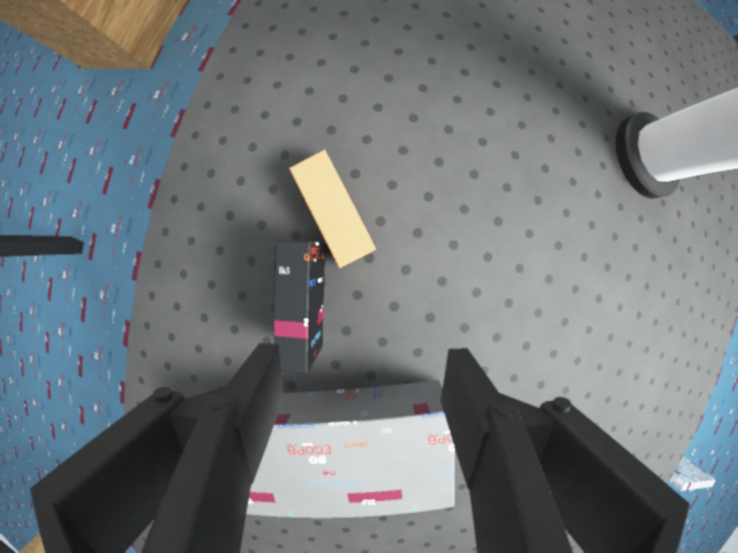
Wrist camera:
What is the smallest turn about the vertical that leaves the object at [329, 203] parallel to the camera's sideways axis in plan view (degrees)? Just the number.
63

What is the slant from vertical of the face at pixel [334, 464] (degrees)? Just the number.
90

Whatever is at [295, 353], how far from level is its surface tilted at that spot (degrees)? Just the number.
0

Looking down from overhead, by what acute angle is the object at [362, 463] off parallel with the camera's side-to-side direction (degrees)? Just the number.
6

